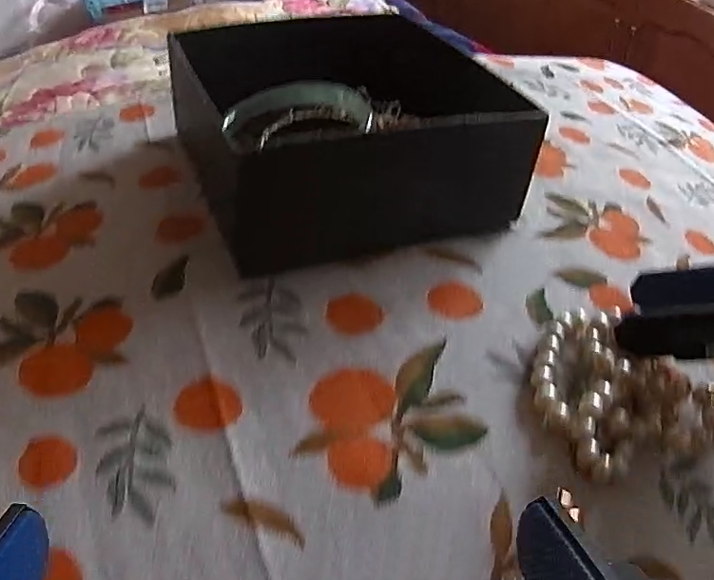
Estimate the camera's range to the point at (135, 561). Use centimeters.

13.4 centimeters

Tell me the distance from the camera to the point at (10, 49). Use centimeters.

161.6 centimeters

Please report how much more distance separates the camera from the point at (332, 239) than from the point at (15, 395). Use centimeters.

5.0 centimeters

